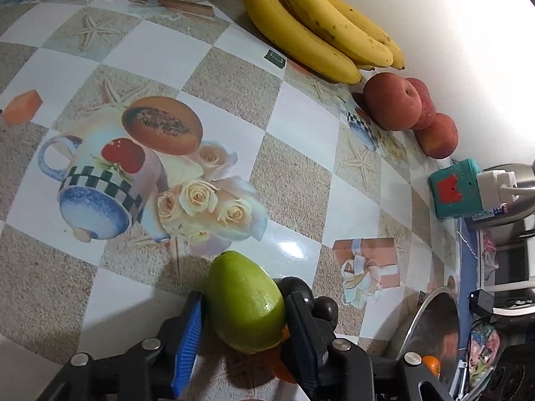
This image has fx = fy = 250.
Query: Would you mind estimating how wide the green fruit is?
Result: 4 cm
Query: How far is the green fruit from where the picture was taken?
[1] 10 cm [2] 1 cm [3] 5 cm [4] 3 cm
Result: 1
